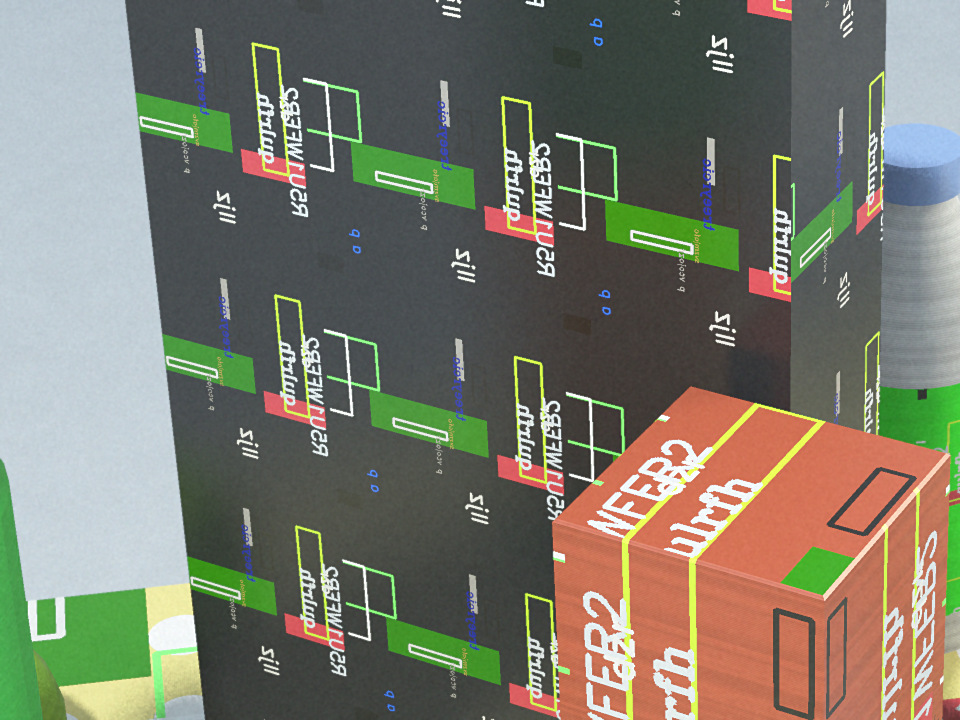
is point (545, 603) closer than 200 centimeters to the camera Yep.
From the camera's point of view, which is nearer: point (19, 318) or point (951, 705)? Point (951, 705).
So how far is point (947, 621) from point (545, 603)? 20.1 centimeters.
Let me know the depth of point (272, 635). 96.3 centimeters.
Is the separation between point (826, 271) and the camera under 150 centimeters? Yep.
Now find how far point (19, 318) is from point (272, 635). 201.7 centimeters.
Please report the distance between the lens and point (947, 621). 104.8 centimeters.
